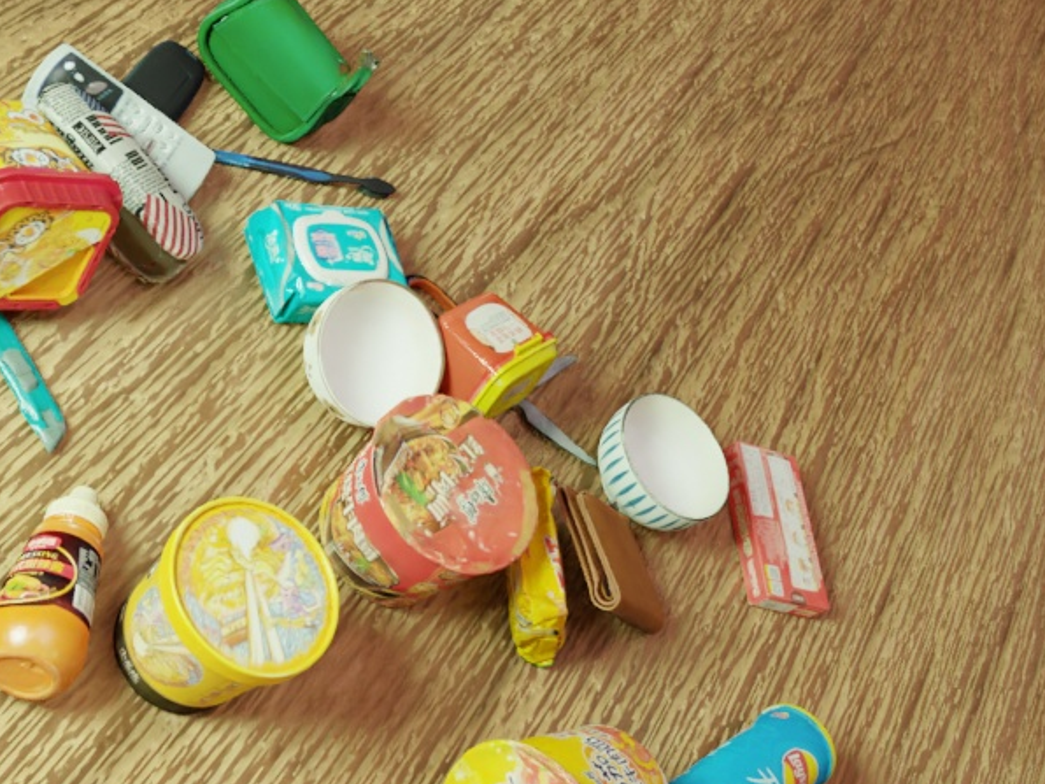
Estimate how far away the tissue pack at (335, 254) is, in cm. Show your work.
Edge pixels: (256, 273), (391, 229)
Physical size across the line of sight ≈ 11.3 cm
Size in the image = sqrt((391 - 256)^2 + (273 - 229)^2) = 142 px
Focal length ≈ 1610 px
Distance = focal length * physical size / size in the image = 1610 * 11.3 / 142 = 128.1 cm
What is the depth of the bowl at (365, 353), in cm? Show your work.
Edge pixels: (370, 279), (370, 427)
Physical size across the line of sight ≈ 11.3 cm
Size in the image = 427 - 279 = 148 px
Distance = focal length * physical size / size in the image = 1610 * 11.3 / 148 = 122.9 cm
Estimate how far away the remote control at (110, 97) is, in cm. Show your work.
Edge pixels: (36, 68), (211, 169)
Physical size across the line of sight ≈ 15.4 cm
Size in the image = sqrt((211 - 36)^2 + (169 - 68)^2) = 202 px
Distance = focal length * physical size / size in the image = 1610 * 15.4 / 202 = 122.7 cm
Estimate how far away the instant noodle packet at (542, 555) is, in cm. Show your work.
Edge pixels: (534, 467), (540, 667)
Physical size across the line of sight ≈ 15.0 cm
Size in the image = sqrt((540 - 534)^2 + (667 - 467)^2) = 200 px
Distance = focal length * physical size / size in the image = 1610 * 15.0 / 200 = 120.8 cm
